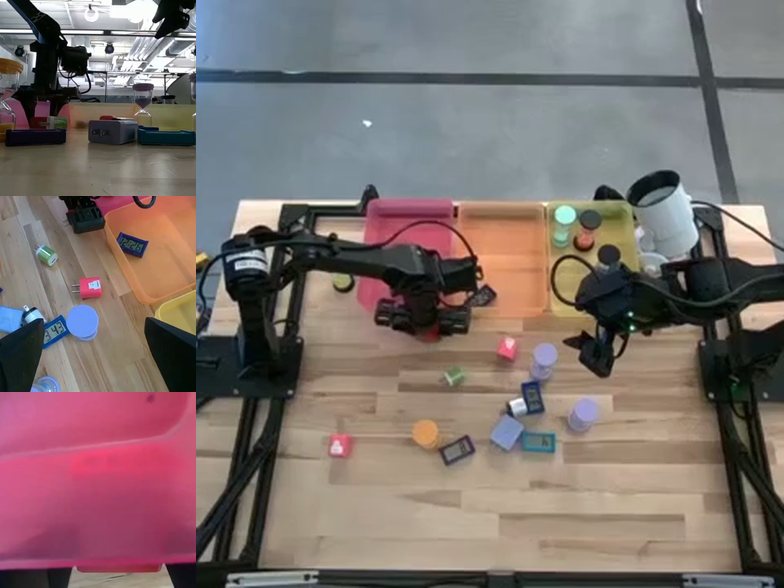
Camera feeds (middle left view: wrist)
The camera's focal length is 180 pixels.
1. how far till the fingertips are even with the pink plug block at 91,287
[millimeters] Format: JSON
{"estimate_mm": 208}
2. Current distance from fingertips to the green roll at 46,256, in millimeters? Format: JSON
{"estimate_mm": 275}
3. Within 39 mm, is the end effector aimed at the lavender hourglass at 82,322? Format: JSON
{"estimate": false}
